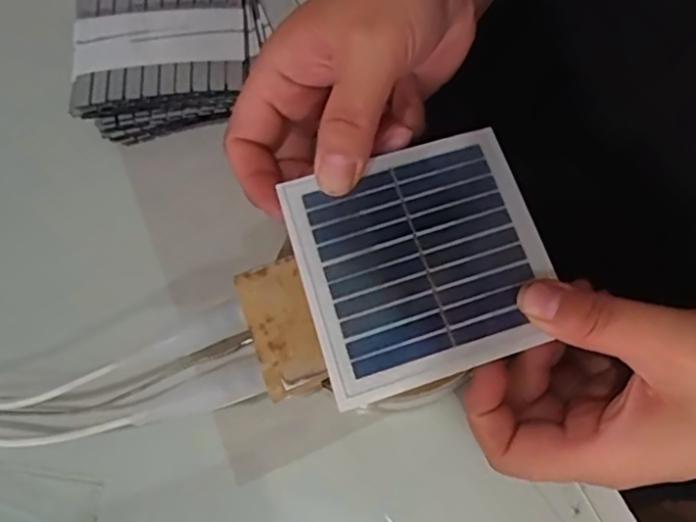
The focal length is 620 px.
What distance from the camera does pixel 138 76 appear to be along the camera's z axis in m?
0.312

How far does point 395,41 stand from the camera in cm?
23.3

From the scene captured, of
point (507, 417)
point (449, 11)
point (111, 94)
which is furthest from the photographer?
point (111, 94)

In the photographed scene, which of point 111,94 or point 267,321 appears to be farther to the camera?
point 111,94

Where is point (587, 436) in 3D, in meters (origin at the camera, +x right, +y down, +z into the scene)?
(0.084, 0.062, 0.209)

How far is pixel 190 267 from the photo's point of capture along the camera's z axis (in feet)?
1.003

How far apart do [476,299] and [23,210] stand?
0.242 metres

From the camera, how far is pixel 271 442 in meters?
0.273

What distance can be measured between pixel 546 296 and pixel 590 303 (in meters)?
0.017

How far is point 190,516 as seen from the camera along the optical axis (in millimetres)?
267

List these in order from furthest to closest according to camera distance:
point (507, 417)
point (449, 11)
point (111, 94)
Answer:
point (111, 94)
point (449, 11)
point (507, 417)

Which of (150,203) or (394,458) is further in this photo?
(150,203)

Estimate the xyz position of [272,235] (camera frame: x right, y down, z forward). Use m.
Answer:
(-0.036, -0.013, 0.309)

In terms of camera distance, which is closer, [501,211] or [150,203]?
[501,211]

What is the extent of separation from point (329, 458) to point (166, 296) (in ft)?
0.354

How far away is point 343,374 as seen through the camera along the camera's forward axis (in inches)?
9.09

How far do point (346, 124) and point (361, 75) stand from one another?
0.063 ft

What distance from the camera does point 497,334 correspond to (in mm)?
231

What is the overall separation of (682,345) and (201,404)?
17.2 cm

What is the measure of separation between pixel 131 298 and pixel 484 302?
0.169 meters

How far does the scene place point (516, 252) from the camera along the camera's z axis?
0.791 ft

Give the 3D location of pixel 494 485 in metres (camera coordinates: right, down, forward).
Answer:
(0.062, 0.095, 0.257)

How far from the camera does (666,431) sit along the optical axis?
195mm
